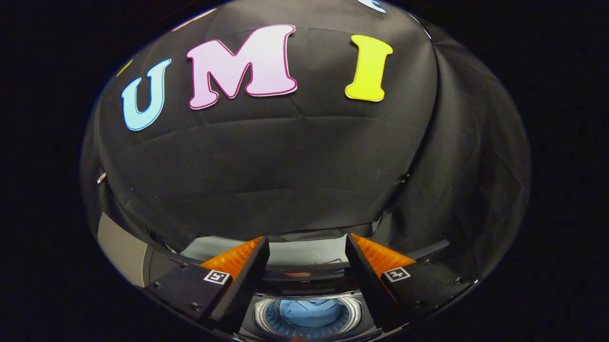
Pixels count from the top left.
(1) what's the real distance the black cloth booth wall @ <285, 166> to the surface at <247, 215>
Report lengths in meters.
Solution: 0.382
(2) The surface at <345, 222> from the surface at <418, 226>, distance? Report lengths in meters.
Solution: 0.438
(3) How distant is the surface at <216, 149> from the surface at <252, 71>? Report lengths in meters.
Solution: 0.328
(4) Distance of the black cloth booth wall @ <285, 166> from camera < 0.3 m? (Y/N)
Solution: N
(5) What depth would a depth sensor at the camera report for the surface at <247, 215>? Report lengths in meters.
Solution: 0.726
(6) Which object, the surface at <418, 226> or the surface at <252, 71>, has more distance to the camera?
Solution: surface at <418, 226>
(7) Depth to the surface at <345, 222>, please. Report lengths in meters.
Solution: 0.888
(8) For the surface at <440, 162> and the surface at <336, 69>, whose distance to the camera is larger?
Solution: surface at <440, 162>
